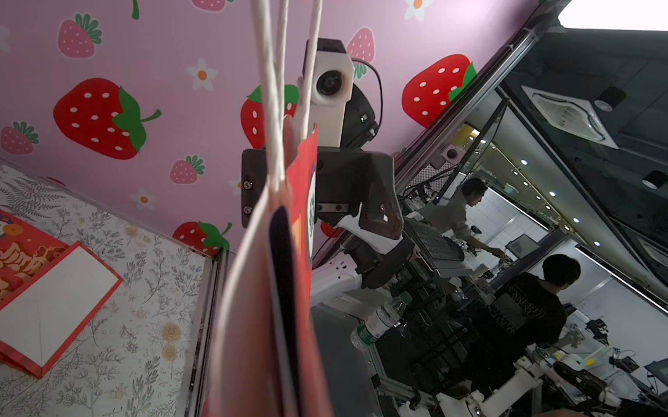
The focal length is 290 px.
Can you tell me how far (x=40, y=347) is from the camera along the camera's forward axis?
360 millimetres

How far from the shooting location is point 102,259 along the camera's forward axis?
524mm

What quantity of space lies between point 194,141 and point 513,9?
2.371ft

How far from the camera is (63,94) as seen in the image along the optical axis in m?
0.536

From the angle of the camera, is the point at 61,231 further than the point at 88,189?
No

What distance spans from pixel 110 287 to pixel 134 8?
19.21 inches

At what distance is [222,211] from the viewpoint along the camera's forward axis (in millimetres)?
739

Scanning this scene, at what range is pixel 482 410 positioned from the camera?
2.942 feet

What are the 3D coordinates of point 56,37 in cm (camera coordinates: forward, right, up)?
(49.3, -52.7, 30.6)

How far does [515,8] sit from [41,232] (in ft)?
3.311

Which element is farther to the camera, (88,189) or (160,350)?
(88,189)

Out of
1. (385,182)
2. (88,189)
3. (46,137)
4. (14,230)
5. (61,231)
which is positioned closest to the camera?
(385,182)

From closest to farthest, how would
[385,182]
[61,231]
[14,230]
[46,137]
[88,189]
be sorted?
[385,182] → [14,230] → [61,231] → [46,137] → [88,189]

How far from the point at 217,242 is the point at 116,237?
9.85 inches

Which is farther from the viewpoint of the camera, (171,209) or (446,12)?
(171,209)

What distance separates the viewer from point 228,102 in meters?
0.614

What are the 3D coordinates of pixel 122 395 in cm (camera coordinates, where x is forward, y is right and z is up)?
(40.2, -31.6, -26.2)

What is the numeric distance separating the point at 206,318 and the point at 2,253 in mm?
358

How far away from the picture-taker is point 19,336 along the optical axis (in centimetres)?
34.6

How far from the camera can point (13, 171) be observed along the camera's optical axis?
0.517 meters

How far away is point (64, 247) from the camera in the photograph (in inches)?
18.82

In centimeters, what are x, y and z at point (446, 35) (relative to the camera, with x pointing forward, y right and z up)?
(65.2, 23.0, 33.9)

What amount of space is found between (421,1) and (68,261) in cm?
79.7
